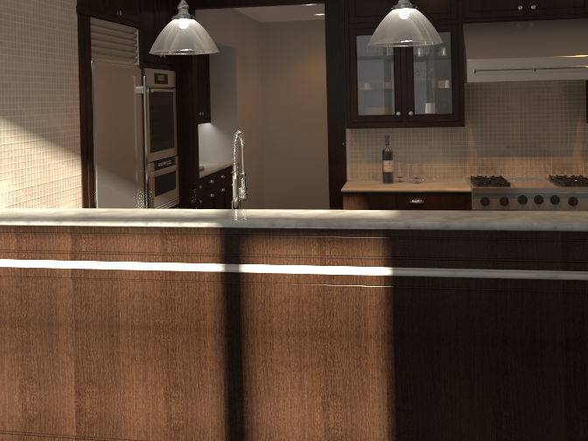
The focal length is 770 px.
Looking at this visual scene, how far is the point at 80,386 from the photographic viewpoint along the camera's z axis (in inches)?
136

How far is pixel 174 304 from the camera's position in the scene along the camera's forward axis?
3322 mm

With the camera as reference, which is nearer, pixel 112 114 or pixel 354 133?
pixel 112 114

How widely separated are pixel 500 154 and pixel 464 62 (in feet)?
2.81

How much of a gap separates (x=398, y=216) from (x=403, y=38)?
0.73 meters

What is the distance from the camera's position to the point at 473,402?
3.20 m

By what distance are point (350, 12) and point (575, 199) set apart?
2.13 metres

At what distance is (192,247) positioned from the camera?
327 centimetres

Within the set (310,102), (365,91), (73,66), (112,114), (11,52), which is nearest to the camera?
(11,52)

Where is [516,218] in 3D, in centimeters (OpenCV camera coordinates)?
(88, -1, 315)

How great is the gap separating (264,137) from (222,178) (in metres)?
2.23

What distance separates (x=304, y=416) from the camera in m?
3.31

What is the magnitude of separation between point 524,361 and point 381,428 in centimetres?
62

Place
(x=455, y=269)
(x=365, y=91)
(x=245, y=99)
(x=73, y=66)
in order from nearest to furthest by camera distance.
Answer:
(x=455, y=269) < (x=73, y=66) < (x=365, y=91) < (x=245, y=99)

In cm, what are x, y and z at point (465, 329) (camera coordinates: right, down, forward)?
(66, 41, 316)

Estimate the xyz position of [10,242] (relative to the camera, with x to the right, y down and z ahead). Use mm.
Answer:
(-1248, 101, 3391)

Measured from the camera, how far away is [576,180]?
5774mm

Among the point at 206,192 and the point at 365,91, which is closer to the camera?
the point at 365,91

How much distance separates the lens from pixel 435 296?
3158 mm

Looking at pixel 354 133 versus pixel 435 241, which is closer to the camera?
pixel 435 241

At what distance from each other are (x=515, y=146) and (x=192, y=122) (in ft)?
8.71

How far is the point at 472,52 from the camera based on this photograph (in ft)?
18.5

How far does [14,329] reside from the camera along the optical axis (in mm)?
3450
